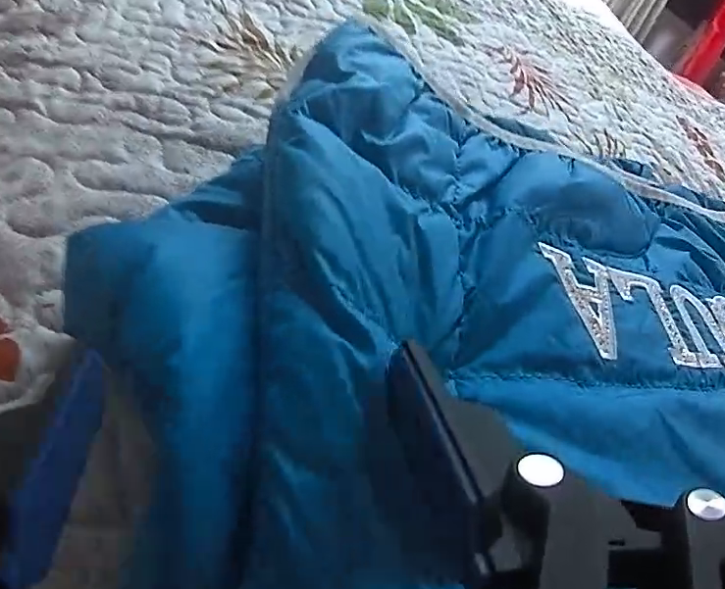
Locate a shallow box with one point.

I can't spot any shallow box.

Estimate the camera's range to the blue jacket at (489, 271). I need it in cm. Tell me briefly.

Close to 19 cm.

